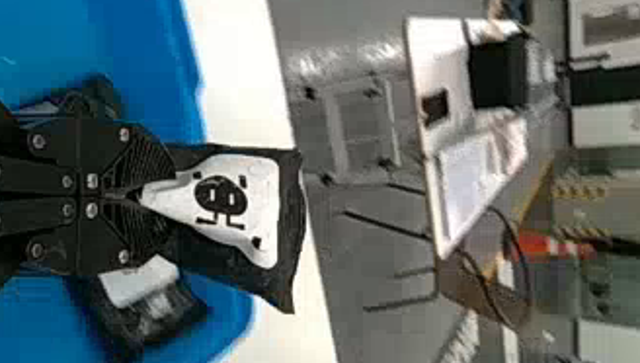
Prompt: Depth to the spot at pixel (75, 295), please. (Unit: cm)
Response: 30.1

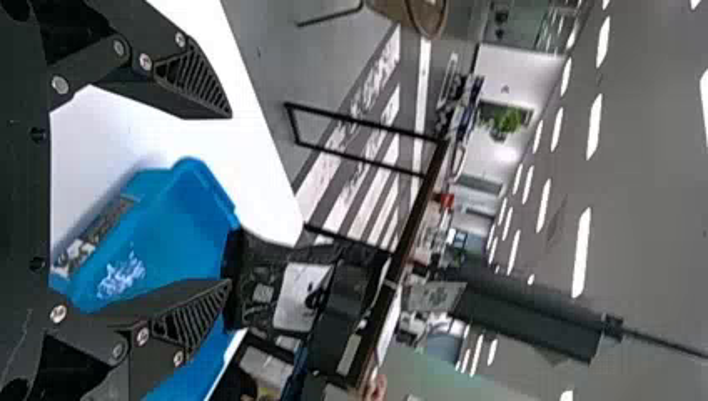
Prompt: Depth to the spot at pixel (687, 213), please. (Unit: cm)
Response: 280.3

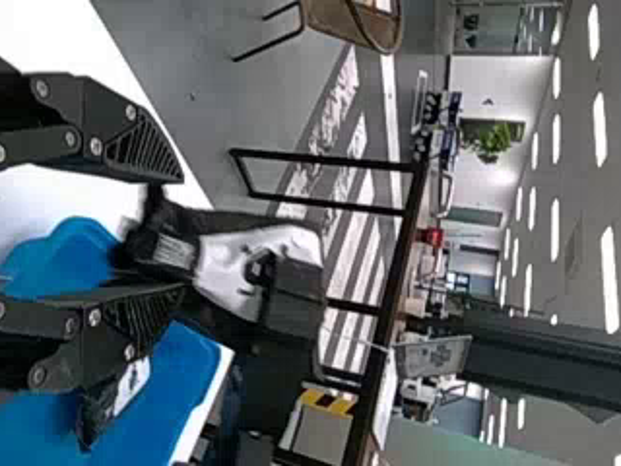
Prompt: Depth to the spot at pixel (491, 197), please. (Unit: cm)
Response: 836.0

